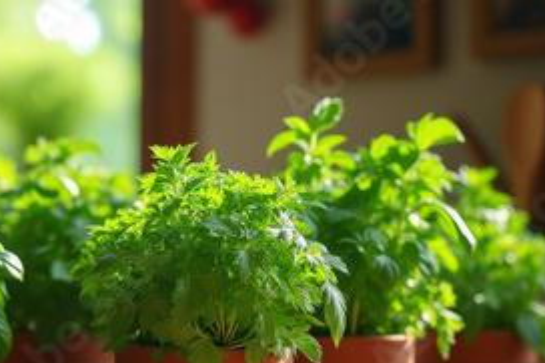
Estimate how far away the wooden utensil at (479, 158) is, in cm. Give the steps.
Edges: (451, 115), (506, 192)
True size ≈ 15.6 cm
Size in pixels = √((506 − 451)² + (192 − 115)²) = 95 px
Focal length ≈ 1130 px
Distance from the camera = focal length × true size / size in pixels = 1130 × 15.6 / 95 = 185.6 cm
